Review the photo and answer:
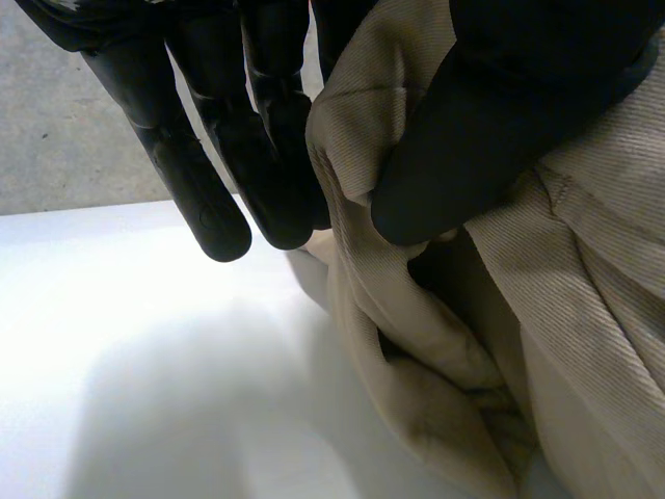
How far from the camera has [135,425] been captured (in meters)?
0.297

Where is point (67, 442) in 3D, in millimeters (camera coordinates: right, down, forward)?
(-185, 131, 280)

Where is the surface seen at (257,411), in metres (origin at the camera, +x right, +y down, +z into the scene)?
(-0.059, 0.121, 0.312)

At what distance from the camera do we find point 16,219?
52.3 centimetres

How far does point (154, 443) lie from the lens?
28.7cm

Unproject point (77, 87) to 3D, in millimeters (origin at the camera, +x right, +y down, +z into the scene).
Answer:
(-335, -216, 529)

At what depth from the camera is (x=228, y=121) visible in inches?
5.49

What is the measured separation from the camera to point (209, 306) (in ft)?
1.353

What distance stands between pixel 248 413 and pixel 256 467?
43 mm

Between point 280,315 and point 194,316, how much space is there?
83mm

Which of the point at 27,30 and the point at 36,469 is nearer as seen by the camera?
the point at 36,469

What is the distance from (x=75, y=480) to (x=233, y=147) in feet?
0.839

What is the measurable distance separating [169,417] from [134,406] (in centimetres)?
3.0

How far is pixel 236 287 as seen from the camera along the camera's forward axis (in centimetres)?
43.8

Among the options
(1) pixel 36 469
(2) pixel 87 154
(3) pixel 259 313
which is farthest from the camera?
(2) pixel 87 154

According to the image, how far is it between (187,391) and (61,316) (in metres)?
0.159

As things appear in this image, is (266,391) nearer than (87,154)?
Yes

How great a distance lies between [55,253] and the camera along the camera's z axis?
468 millimetres

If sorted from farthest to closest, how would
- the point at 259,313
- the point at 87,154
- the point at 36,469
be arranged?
1. the point at 87,154
2. the point at 259,313
3. the point at 36,469

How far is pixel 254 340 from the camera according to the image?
0.374m

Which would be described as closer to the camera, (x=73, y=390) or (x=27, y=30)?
(x=73, y=390)

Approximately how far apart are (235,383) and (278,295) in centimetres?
11.3

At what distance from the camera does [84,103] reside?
538mm
